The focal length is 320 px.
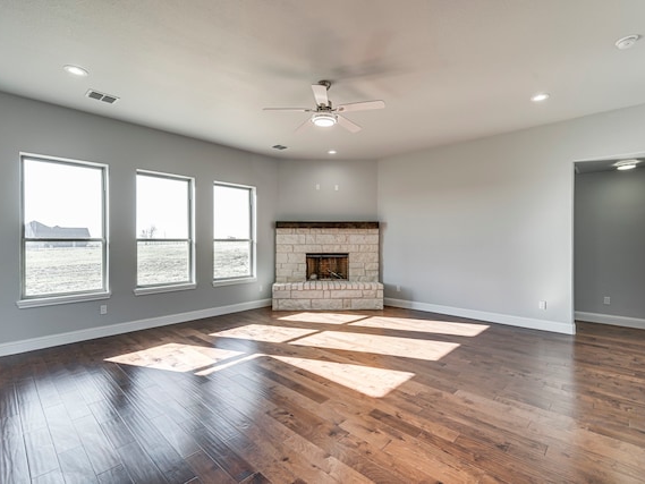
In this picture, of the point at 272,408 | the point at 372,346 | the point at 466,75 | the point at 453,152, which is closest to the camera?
the point at 272,408

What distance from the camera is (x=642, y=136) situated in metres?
3.89

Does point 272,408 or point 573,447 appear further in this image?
point 272,408

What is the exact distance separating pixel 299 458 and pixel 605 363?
11.3ft

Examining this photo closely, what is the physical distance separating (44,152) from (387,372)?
15.4 ft

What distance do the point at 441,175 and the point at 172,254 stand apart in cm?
476

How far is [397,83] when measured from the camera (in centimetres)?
337

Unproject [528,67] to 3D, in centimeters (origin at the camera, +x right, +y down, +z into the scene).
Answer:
(195, -165, 303)

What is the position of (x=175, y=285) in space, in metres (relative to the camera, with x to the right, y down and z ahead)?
(-2.33, 0.68, 5.20)

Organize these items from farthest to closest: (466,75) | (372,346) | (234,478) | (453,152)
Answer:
(453,152), (372,346), (466,75), (234,478)

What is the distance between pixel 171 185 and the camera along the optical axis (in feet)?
17.2

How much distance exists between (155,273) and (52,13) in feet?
11.3

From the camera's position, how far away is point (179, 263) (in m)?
5.33

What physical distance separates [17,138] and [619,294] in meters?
8.48

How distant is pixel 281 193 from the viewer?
6689mm

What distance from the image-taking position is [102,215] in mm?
4512

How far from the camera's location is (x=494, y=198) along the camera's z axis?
202 inches

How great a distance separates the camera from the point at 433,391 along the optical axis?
2.78m

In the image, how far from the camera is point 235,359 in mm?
3556

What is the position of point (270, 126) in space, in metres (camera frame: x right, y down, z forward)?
(-0.75, -1.67, 4.70)

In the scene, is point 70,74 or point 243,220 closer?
point 70,74

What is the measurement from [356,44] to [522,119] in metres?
2.97

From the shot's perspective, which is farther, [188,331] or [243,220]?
[243,220]
